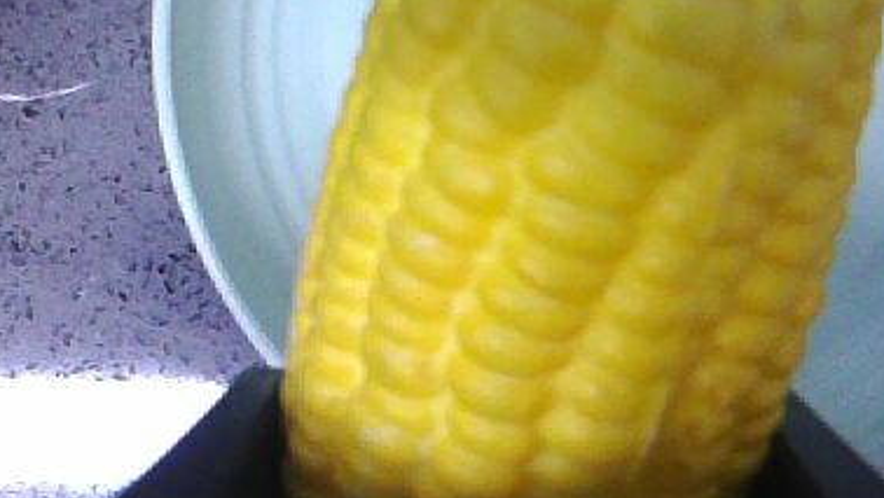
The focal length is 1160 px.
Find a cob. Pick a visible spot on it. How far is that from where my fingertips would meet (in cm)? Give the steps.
Where the fingertips would meet: pixel (517, 460), depth ≈ 12.0 cm
Cob: pixel (585, 204), depth ≈ 8.4 cm
Ahead = object depth - fingertip depth = 8.4 - 12.0 = -3.6 cm
Right of the fingertips ≈ 0.5 cm
Down from the fingertips ≈ -2.8 cm
Total distance = sqrt(ahead^2 + right^2 + down^2) = sqrt((-3.6)^2 + 0.5^2 + (-2.8)^2) = 4.6 cm
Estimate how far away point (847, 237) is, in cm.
25.2
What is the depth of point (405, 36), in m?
0.088
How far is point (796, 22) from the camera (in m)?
0.081
